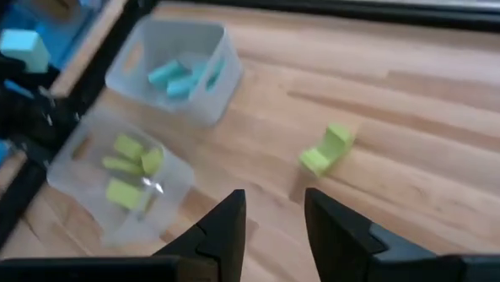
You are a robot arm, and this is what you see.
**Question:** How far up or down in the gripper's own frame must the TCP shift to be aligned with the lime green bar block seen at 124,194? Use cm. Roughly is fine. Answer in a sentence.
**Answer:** For the arm to point straight at the lime green bar block seen at 124,194, its up/down shift in the gripper frame is 15 cm down.

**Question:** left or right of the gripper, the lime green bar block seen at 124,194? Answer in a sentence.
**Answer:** Aligning the TCP with the lime green bar block seen at 124,194 requires a shift to the left.

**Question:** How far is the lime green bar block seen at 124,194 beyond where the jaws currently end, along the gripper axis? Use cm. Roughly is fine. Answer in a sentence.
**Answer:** The lime green bar block seen at 124,194 lies ahead of the gripper tips, along the gripper axis, by 26 cm.

